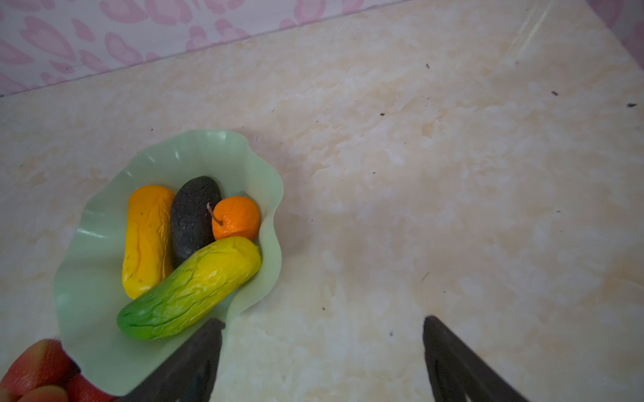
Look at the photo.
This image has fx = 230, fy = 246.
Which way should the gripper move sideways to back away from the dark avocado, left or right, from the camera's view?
right

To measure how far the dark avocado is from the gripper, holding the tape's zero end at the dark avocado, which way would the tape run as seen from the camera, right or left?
right

